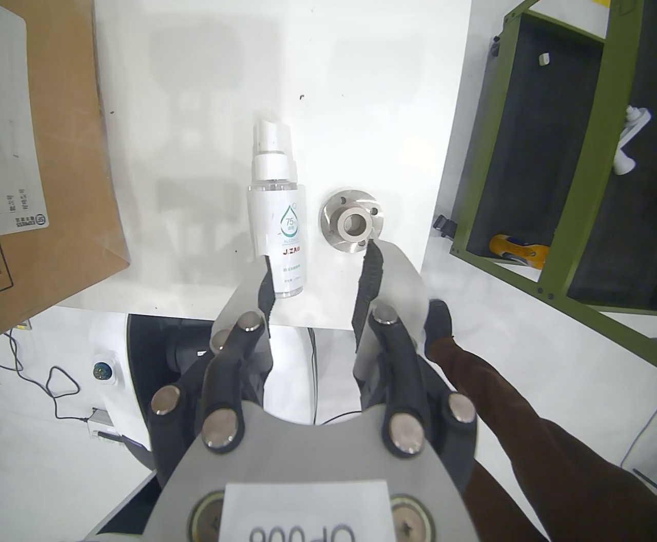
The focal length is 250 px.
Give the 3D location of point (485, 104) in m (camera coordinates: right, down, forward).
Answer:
(0.527, -0.501, 0.719)

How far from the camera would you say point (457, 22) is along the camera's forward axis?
17.6 cm

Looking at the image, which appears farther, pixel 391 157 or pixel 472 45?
pixel 472 45

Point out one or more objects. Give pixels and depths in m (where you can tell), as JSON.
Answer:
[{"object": "green-framed rack", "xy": [468, 169]}, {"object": "round metal flange", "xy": [351, 220], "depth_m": 0.215}, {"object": "spray bottle", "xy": [278, 220], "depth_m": 0.191}]

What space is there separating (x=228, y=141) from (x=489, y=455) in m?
1.67

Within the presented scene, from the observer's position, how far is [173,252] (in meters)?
0.24

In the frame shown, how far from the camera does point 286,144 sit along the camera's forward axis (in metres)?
0.21

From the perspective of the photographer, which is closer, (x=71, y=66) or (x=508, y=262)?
(x=71, y=66)

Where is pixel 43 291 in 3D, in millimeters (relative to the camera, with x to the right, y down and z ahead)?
(-180, 18, 154)

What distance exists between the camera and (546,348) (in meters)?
0.98

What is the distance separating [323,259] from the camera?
0.24 metres

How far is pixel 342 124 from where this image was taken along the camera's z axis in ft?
0.66

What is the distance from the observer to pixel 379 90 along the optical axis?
19.3 cm

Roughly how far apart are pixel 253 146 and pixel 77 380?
4.550 ft

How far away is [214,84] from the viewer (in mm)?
192

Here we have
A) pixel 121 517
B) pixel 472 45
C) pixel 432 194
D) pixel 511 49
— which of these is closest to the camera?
pixel 432 194

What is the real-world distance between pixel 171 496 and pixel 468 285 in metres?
1.05

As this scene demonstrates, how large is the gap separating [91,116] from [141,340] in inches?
23.19
